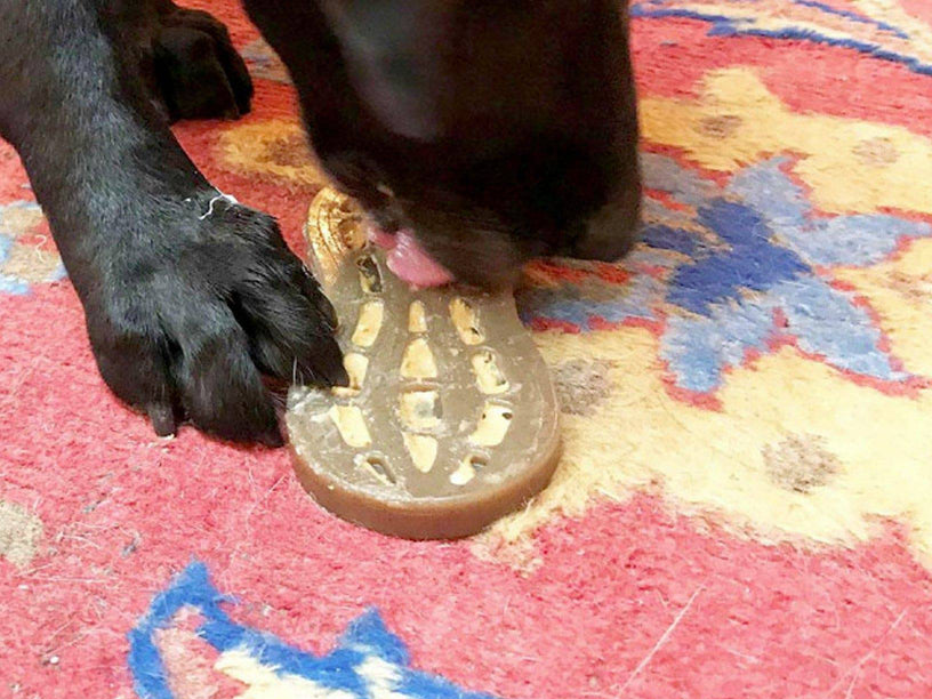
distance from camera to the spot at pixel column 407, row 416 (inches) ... 20.6
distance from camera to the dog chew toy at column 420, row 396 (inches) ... 20.9
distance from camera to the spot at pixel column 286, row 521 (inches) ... 19.8
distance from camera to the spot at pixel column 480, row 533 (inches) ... 19.6
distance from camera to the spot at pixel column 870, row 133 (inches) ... 28.2
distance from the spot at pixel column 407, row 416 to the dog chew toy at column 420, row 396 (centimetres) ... 1.0
